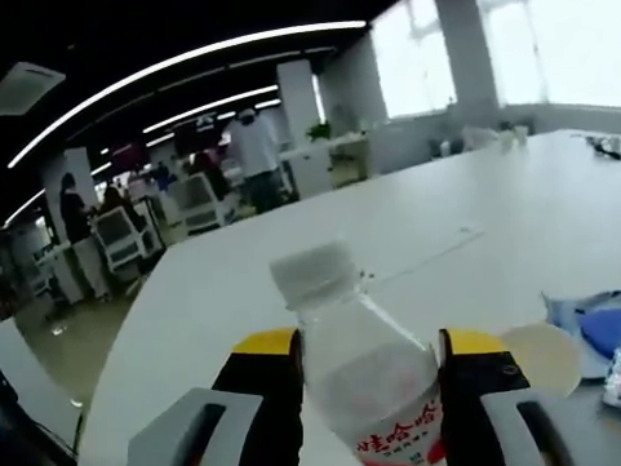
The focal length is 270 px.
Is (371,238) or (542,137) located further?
(542,137)

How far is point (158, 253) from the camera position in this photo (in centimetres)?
261.0

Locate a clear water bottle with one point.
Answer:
(367, 380)

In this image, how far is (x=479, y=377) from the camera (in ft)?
0.201

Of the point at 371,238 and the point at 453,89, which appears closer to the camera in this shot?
the point at 371,238

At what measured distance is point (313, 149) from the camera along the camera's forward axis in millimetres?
2973

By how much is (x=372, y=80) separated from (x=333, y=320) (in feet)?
16.323

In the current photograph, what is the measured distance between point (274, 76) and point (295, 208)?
17.923 ft

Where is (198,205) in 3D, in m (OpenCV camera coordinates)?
(-1.086, -0.239, 2.467)

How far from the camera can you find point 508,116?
1.975 m

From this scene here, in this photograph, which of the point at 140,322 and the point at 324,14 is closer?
the point at 140,322

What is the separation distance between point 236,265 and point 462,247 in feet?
1.502

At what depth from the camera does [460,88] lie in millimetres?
2434

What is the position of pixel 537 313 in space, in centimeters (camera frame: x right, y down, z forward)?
(24.6, 9.7, 21.9)

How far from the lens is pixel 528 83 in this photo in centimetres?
159.8

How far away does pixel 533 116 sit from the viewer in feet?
5.551

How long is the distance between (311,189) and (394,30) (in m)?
2.725

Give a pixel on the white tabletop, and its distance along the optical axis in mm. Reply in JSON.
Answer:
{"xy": [464, 218], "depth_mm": 487}

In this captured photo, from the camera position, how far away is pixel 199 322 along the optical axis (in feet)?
1.380

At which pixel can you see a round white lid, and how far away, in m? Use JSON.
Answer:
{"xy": [548, 356], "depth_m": 0.111}
